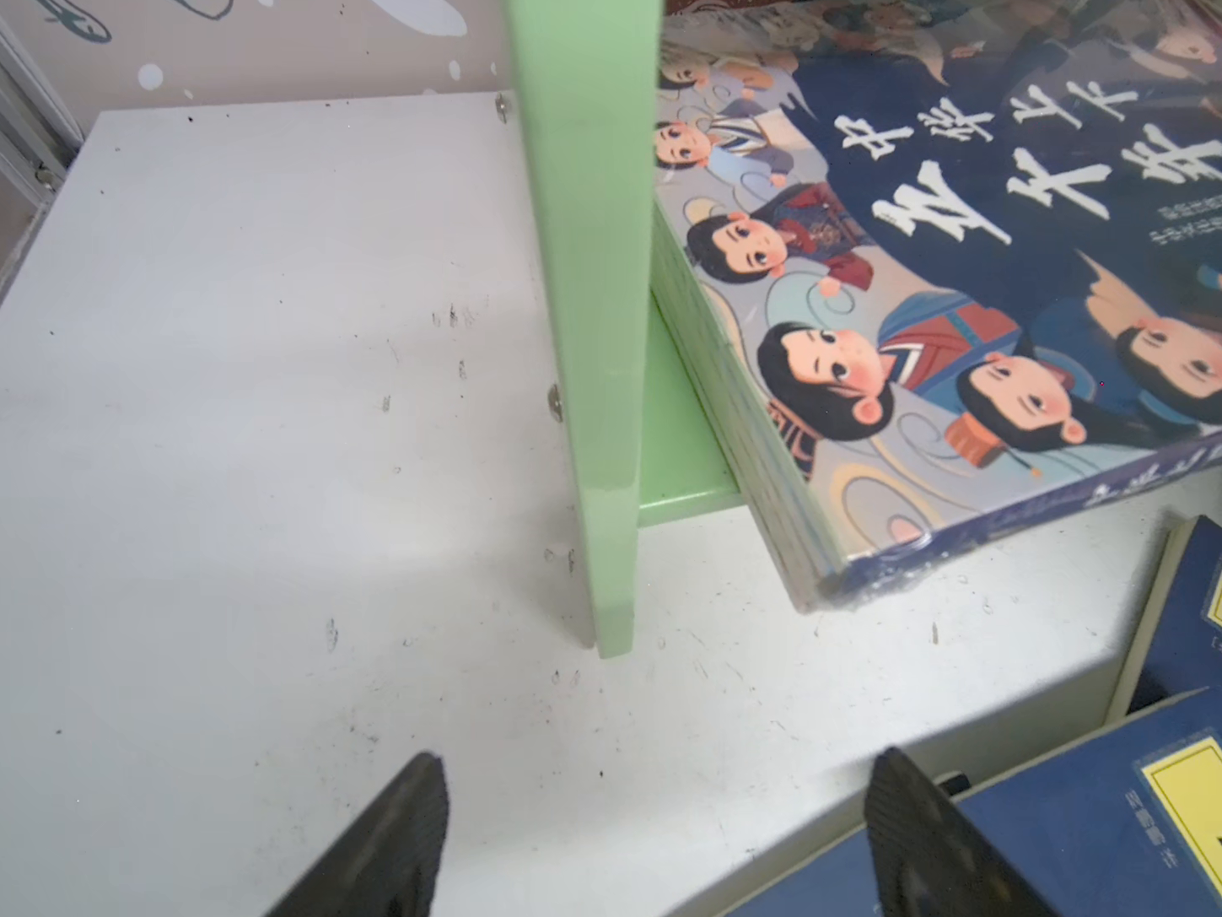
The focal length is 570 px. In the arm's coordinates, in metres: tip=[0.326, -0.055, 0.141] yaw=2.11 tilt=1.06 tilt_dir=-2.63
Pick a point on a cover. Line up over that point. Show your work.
Cover: pixel (1055, 250)
Where the gripper would land: (631, 823)
Offset right in the image ≈ 0.097 m
Offset up in the image ≈ 0.103 m
Image right, in the arm's axes = (cos(yaw), sin(yaw)) = (cos(2.11), sin(2.11)) = (-0.513, 0.858)
Image up, in the arm's axes = (-sin(yaw), cos(yaw)) = (-0.858, -0.513)
Move = offset right × image right + offset up × image up = 0.097 × (-0.513, 0.858) + 0.103 × (-0.858, -0.513) = (-0.138, 0.030) m
Goal = tip + move = (0.326, -0.055) + (-0.138, 0.030) = (0.188, -0.025) m
Distance to move = √((-0.138)² + 0.030²) = 0.141 m
Lined up before moving (within 0.02 m)? 0.141 ≥ 0.02, so no
